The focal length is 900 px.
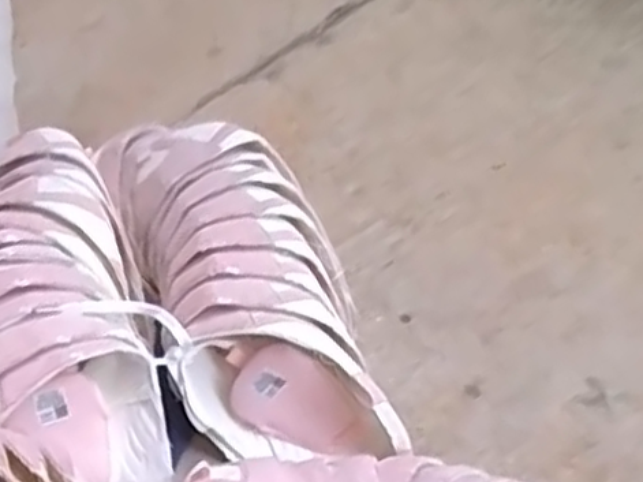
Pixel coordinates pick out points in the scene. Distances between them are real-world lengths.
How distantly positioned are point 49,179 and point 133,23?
366 mm

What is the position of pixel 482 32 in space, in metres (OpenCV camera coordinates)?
(0.202, -0.263, 1.184)

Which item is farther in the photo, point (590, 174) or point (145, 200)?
point (590, 174)

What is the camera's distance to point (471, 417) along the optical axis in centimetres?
84.1

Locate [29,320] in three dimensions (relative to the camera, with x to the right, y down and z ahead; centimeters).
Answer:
(-22.8, 6.1, 68.9)

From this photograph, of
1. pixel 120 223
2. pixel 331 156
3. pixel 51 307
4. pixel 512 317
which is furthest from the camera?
pixel 331 156

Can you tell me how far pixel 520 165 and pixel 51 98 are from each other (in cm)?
53.8

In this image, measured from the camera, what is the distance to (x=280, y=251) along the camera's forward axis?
758 mm

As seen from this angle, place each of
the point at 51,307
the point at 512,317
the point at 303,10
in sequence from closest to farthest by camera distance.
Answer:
1. the point at 51,307
2. the point at 512,317
3. the point at 303,10

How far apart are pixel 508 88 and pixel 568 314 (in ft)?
1.071

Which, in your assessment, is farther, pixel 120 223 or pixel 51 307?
pixel 120 223

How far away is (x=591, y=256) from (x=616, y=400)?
0.548 ft

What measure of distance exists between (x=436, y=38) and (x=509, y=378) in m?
0.486

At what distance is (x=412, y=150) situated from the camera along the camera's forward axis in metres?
1.038

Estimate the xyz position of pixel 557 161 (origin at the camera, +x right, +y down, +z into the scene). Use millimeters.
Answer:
(264, -88, 1049)

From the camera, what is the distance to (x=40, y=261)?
29.05 inches

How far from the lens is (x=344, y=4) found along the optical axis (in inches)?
46.73

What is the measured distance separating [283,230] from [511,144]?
15.24 inches

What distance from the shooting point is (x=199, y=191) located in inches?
31.39

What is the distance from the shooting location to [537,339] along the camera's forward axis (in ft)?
2.943

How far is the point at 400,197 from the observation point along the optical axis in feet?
3.273

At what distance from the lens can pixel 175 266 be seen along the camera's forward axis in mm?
768

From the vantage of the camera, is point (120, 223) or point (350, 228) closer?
point (120, 223)
